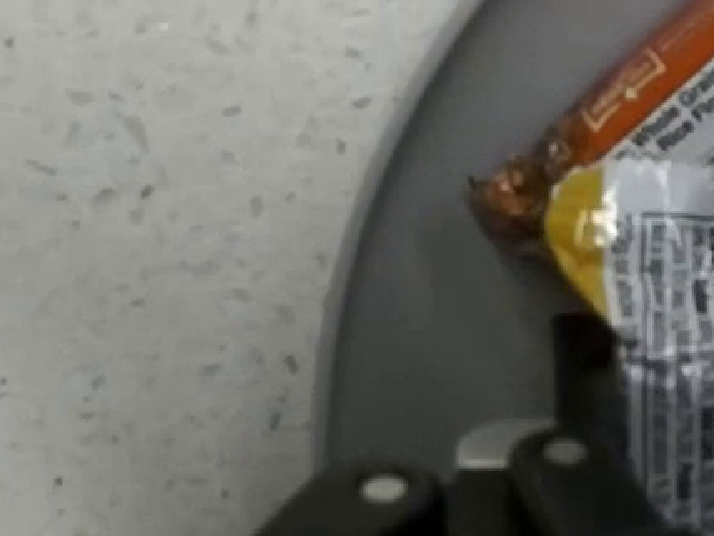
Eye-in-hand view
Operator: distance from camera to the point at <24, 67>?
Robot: 203 mm
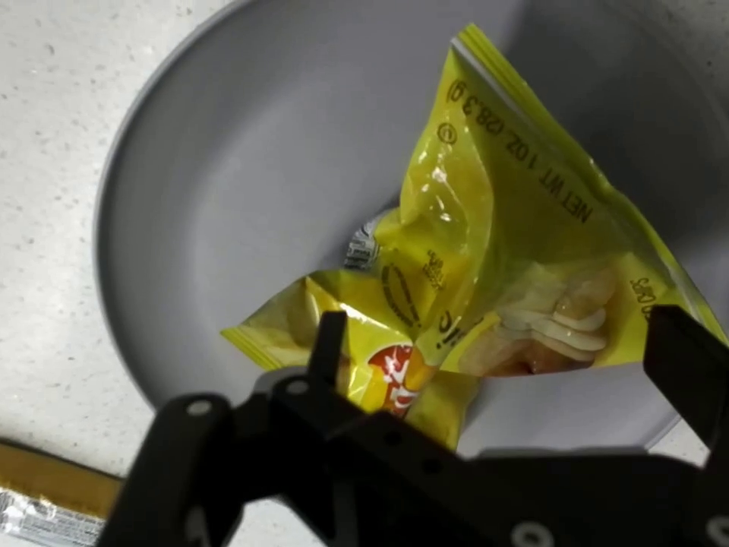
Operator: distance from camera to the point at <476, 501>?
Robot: 74 mm
